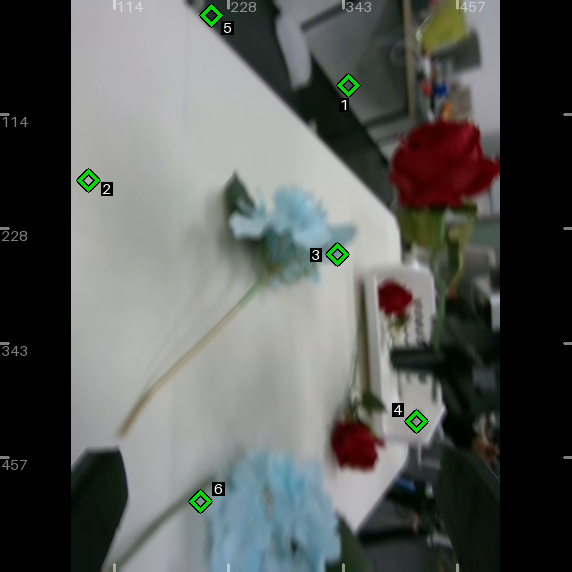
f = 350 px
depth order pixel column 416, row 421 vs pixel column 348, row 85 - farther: Pixel column 348, row 85.
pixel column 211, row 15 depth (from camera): 1.523 metres.
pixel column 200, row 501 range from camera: 0.337 metres.
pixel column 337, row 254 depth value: 0.427 metres.
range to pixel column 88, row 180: 0.267 metres.
